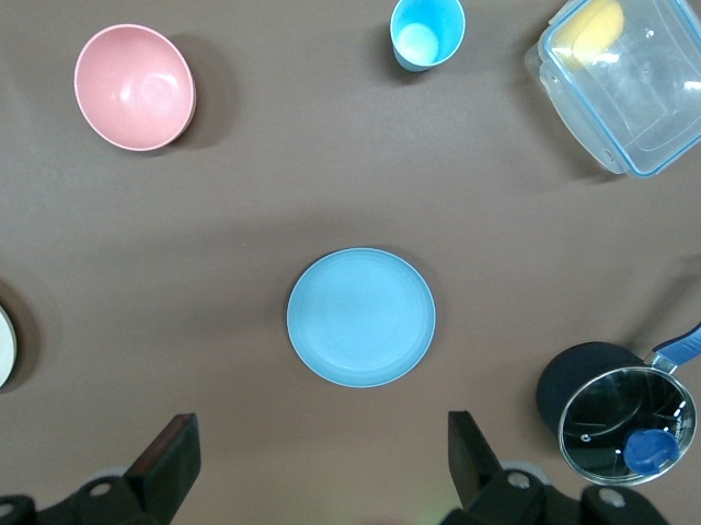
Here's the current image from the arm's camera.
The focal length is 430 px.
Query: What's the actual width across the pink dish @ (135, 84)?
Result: 13.7cm
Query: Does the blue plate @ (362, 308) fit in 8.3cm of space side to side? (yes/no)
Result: No
